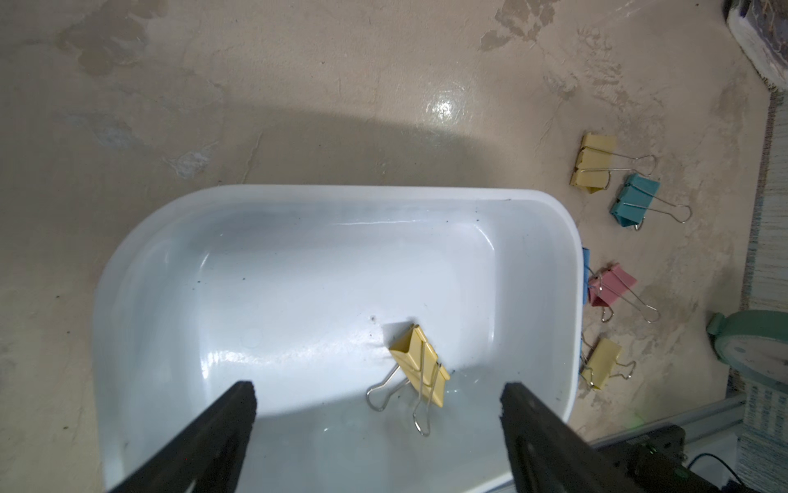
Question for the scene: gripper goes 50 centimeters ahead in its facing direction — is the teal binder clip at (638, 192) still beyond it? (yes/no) No.
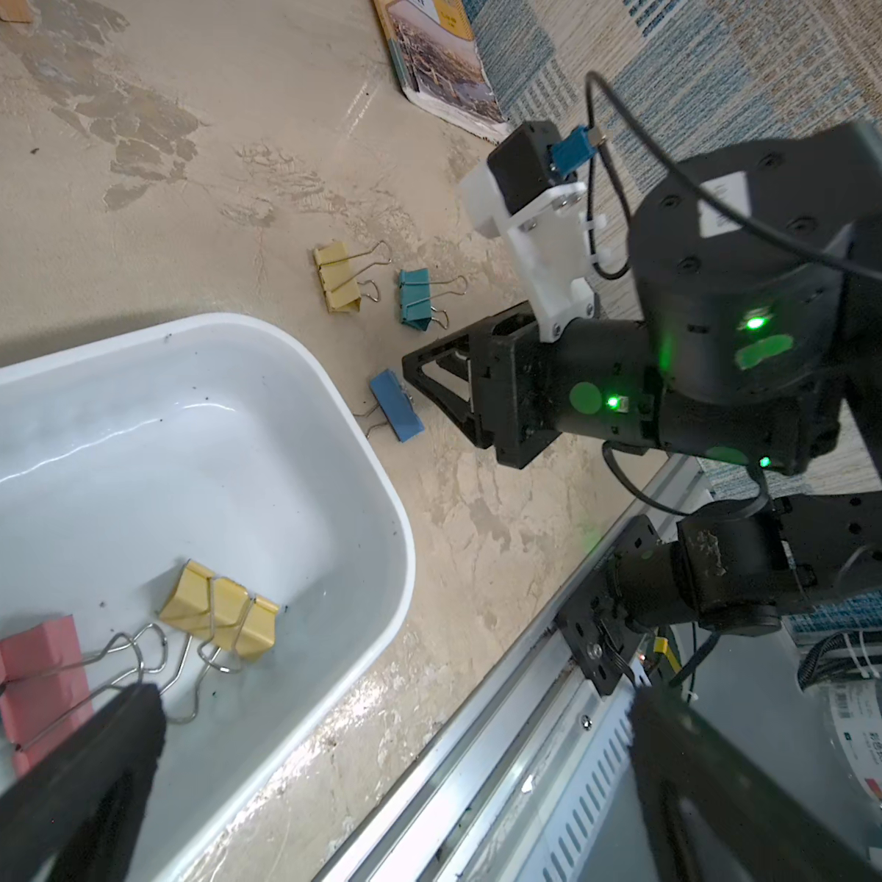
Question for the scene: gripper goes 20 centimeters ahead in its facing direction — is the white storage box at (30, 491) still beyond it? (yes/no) No.
